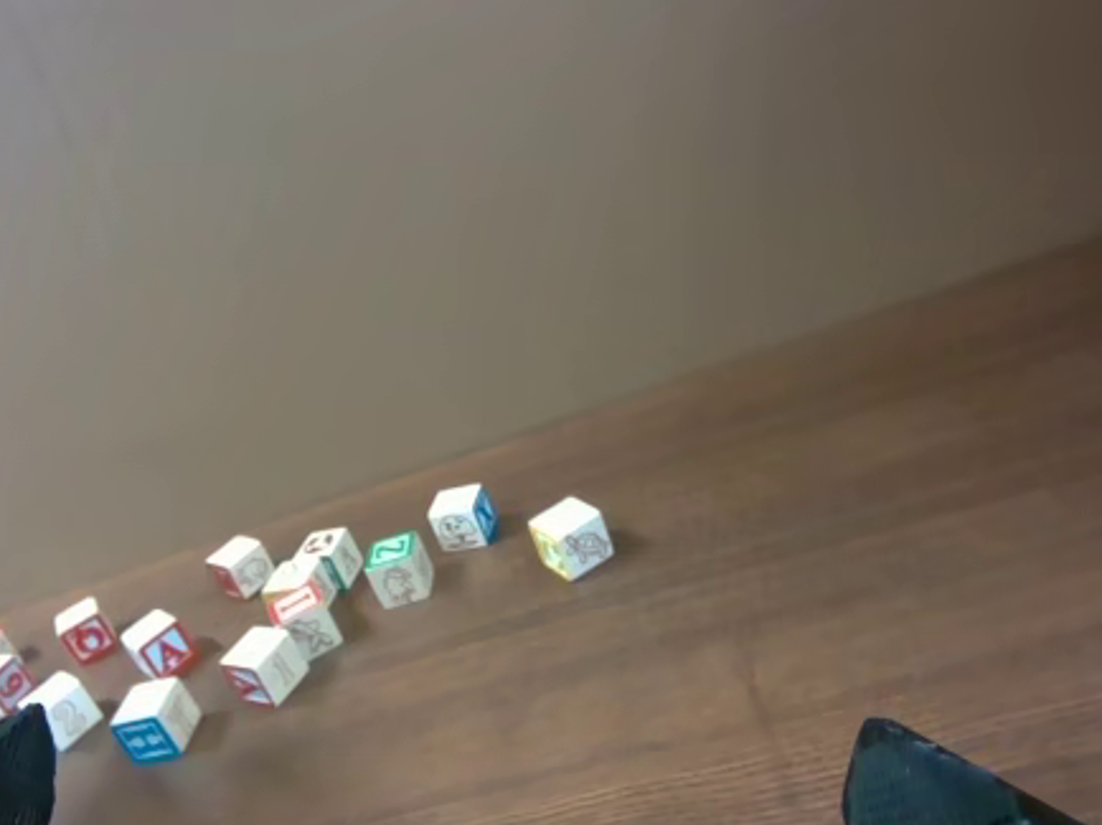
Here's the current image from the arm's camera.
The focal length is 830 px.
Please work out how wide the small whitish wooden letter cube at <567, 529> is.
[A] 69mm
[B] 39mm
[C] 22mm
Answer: B
